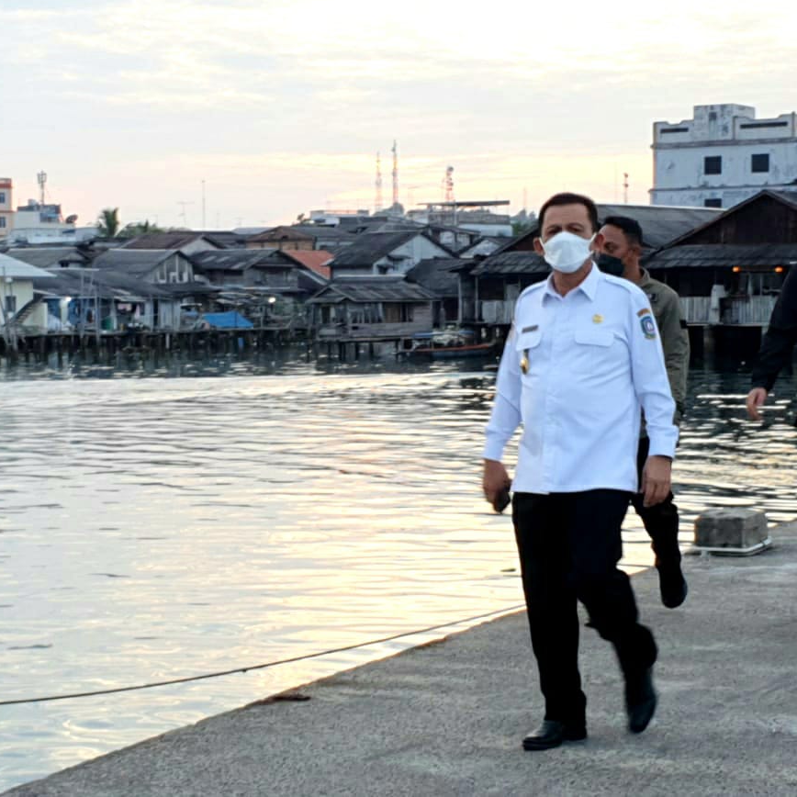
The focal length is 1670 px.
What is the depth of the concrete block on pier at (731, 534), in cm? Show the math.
Edge pixels: (693, 531), (769, 531)
Real span: about 38.8 cm
Span in the image = 769 - 693 = 76 px
Distance = focal length * real span / span in the image = 1670 * 38.8 / 76 = 852.6 cm
